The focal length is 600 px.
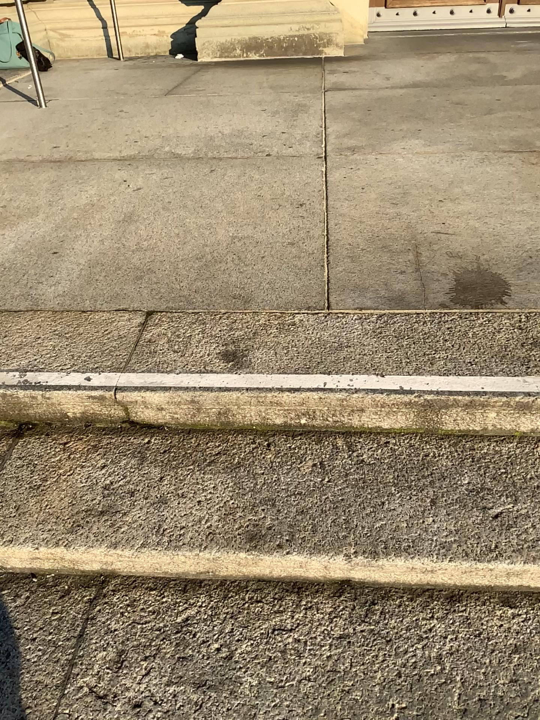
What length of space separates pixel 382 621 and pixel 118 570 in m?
0.54

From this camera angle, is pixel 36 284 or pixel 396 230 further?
pixel 396 230

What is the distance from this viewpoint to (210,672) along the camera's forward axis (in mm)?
1063

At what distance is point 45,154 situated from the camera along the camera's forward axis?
112 inches

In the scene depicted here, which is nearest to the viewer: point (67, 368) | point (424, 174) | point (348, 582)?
point (348, 582)

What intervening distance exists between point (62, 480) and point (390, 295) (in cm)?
94

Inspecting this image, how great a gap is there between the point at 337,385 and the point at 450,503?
33 cm

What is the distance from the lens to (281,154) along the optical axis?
2703mm

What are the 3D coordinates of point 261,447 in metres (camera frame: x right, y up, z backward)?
(-0.02, -0.21, -1.34)

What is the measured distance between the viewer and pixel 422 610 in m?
1.15

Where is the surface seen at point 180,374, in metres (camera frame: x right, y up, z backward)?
(-0.20, -0.05, -1.33)

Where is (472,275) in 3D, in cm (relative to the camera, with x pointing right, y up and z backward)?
(57, 21, -166)

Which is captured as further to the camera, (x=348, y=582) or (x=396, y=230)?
(x=396, y=230)

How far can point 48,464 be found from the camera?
1322mm

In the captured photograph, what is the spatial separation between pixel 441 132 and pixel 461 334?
1.86m

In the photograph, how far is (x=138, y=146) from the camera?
292 centimetres

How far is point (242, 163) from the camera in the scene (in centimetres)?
262

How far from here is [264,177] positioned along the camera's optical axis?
2.44 meters

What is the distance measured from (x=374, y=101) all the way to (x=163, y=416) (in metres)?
2.87

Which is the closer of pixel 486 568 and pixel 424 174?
pixel 486 568

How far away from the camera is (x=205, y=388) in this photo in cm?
131

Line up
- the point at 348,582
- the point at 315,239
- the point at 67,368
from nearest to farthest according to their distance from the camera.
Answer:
the point at 348,582
the point at 67,368
the point at 315,239

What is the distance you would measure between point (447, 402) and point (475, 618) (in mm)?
427
